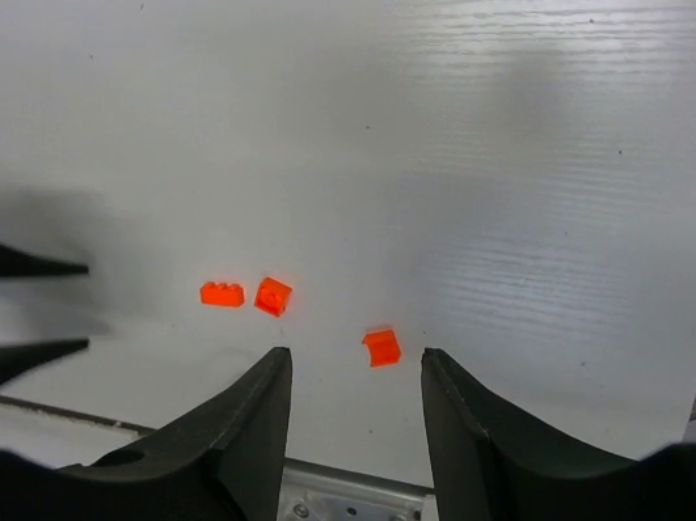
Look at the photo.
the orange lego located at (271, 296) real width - 2 cm
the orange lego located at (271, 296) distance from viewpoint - 28 cm
